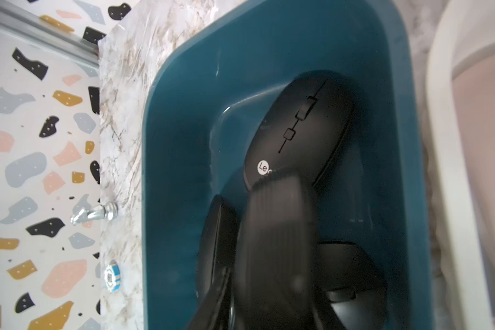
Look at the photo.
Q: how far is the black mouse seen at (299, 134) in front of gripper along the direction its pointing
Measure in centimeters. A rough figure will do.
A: Roughly 5 centimeters.
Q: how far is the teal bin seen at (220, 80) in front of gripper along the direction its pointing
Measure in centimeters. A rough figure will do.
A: Roughly 9 centimeters.
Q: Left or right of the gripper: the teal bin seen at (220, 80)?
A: Left.
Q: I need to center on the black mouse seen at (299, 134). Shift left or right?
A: Right.
